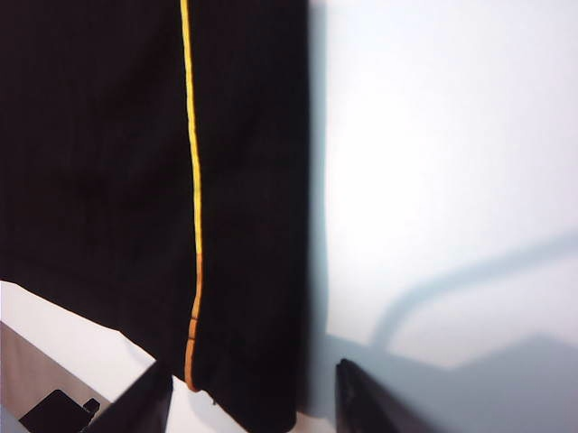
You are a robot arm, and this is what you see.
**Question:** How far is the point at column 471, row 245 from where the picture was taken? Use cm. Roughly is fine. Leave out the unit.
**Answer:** 9

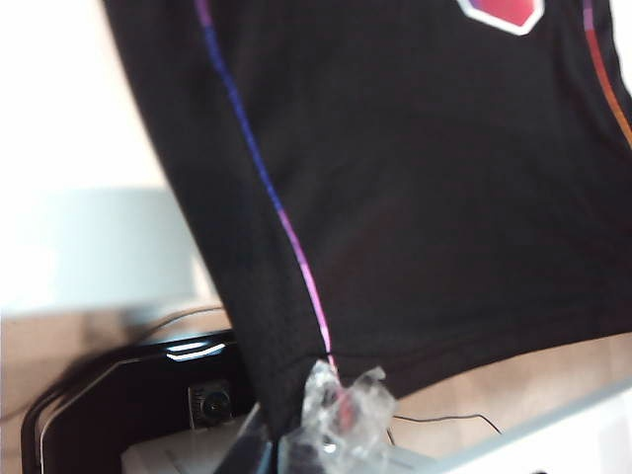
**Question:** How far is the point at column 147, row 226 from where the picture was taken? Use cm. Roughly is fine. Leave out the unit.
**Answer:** 20

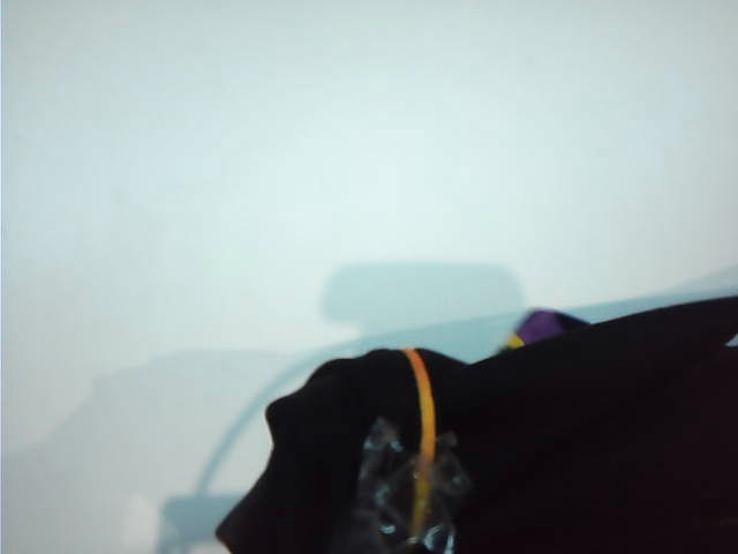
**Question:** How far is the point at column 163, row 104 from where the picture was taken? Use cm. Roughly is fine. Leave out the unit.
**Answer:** 25

